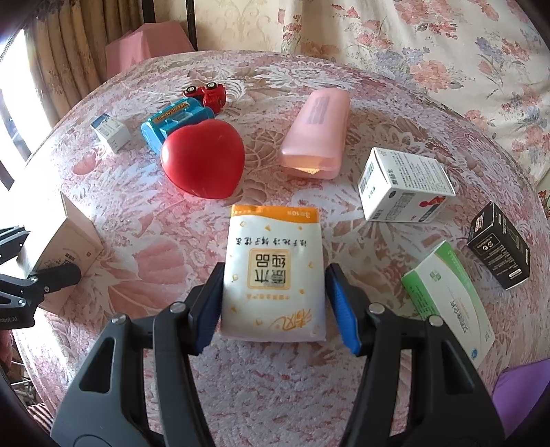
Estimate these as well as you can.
How far is the spot at pixel (x=223, y=382) from me, looking through this camera? ~8.8 centimetres
How far is the pink case at pixel (x=315, y=132) from me, looking through this camera? ~15.5 centimetres
How far is the tissue pack at pixel (x=273, y=271) from me, looking through this camera? ~9.6 centimetres
How far is the green box at pixel (x=450, y=303) from me, looking through this camera? ~9.6 centimetres
How far is the spot at pixel (x=267, y=133) from me, looking through this camera? ~20.9 centimetres
How far is the spot at pixel (x=119, y=219) from me, looking through this camera? ~15.0 centimetres
